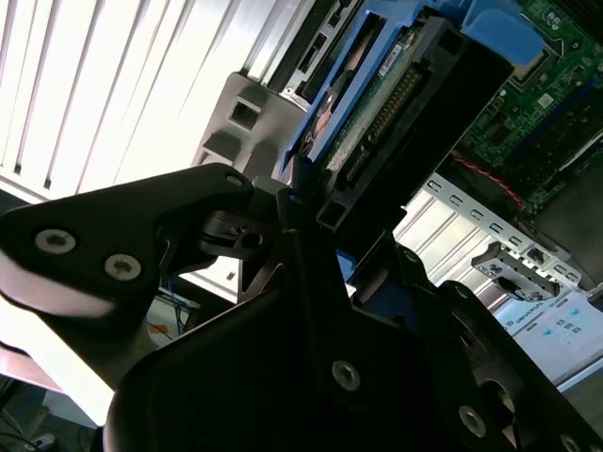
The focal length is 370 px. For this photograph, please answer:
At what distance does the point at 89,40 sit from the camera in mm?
401

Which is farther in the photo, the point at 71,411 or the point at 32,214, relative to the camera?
the point at 71,411

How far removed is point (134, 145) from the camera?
462 mm

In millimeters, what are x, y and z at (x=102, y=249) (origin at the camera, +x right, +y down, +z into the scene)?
(-38, 5, 71)

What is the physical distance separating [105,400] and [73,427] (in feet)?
8.644

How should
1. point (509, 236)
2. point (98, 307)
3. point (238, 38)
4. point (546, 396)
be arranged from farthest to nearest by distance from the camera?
point (238, 38), point (509, 236), point (546, 396), point (98, 307)

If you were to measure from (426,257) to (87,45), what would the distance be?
19.34 inches

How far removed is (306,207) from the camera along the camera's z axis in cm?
11.9

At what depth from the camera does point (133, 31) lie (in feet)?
1.292

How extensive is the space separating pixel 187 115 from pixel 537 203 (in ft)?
1.431

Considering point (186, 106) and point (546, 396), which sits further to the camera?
point (186, 106)

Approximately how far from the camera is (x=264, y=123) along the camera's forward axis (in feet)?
1.417

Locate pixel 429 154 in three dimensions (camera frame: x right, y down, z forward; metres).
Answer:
(0.040, -0.022, 0.117)

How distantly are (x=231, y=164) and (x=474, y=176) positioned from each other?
0.251m

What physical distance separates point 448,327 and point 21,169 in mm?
579

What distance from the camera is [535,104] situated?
39.0 cm

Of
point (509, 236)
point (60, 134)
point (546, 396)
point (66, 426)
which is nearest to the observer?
point (546, 396)

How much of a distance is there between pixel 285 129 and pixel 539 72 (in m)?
0.269

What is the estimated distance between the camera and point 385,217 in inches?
5.02

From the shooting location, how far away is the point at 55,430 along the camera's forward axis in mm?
2119

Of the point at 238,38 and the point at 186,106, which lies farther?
the point at 186,106

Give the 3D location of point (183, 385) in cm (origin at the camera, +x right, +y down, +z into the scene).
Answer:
(-1.9, 2.6, 5.9)

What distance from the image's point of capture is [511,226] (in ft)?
0.967
